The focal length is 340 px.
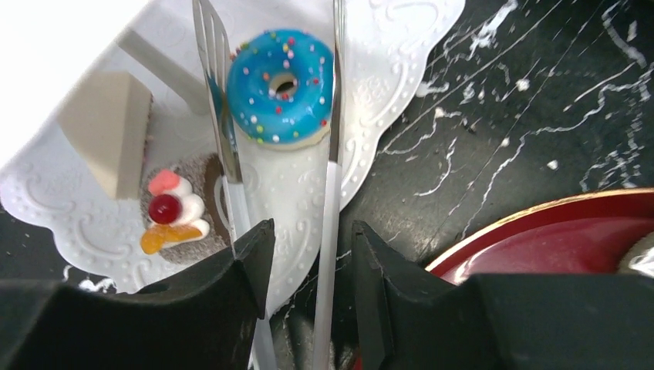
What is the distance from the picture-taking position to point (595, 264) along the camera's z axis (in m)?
0.16

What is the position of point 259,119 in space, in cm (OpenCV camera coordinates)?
(-3.6, -3.7, 17.9)

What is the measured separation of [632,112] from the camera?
177mm

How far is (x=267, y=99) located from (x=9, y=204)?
0.589 ft

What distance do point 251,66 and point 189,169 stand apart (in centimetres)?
6.5

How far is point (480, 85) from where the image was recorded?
194 millimetres

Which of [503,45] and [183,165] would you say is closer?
[183,165]

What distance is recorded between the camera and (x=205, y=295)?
6.8 centimetres

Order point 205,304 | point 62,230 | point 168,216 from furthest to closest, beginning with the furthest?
point 62,230 > point 168,216 > point 205,304

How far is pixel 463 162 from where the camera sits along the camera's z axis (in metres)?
0.19

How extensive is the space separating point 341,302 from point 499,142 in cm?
12.5

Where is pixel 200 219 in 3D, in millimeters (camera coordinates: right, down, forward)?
(-59, 14, 155)

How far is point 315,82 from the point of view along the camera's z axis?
176 mm

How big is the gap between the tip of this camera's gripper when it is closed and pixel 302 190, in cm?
4.7

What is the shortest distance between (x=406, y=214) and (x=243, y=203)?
91mm

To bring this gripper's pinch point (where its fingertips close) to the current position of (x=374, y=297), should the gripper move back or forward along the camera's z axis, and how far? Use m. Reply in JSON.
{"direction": "back", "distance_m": 0.070}

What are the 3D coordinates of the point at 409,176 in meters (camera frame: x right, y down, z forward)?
(0.047, -0.007, 0.192)

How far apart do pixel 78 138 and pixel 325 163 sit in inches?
5.58

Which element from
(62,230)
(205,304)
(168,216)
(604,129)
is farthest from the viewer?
(62,230)

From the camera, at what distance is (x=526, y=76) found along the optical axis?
0.19 metres

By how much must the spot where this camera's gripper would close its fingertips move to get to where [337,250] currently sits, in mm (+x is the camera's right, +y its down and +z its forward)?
(13, 18, 42)

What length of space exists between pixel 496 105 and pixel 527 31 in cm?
5.0

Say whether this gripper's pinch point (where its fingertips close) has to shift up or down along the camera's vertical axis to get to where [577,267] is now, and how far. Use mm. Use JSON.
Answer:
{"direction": "down", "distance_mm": 22}

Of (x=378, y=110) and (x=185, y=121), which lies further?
(x=185, y=121)

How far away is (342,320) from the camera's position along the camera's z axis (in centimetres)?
18.3

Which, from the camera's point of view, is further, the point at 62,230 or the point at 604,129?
the point at 62,230

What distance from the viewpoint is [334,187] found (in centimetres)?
17.8
